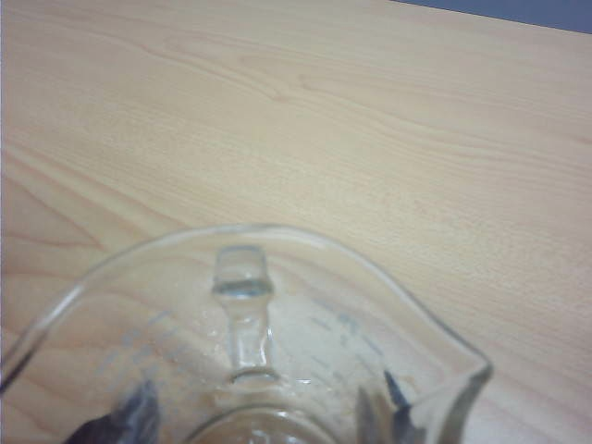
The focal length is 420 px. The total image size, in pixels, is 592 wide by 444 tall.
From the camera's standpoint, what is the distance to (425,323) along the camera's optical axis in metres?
0.135

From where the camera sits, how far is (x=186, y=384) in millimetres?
122

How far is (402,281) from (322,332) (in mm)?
35

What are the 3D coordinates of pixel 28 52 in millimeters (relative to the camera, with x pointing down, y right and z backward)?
(-115, -186, -287)

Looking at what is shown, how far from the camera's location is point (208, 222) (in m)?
0.166

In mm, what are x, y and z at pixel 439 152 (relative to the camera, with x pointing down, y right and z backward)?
(-34, 68, -208)

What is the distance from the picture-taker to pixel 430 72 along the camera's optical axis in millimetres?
279

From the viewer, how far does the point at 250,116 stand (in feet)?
0.753

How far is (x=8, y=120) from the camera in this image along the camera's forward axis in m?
0.219

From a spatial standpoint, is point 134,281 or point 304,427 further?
point 134,281

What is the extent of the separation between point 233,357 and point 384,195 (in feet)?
0.308

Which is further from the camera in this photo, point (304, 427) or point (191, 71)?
point (191, 71)

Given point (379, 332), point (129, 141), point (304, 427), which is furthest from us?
point (129, 141)

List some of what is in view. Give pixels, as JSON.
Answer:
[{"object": "clear measuring cup", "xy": [250, 314]}]

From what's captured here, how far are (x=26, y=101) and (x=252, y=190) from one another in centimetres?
15.2

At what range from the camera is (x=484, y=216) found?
0.173m

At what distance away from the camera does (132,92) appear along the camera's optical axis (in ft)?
0.809
